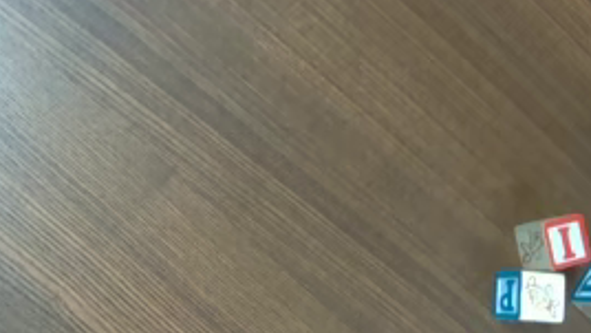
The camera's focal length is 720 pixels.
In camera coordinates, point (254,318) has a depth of 40.6 cm.
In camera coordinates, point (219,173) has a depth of 41.7 cm.
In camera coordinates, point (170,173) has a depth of 40.9 cm.
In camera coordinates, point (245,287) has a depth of 40.8 cm.
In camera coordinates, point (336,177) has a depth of 43.6 cm.
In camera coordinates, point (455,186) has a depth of 45.7 cm.
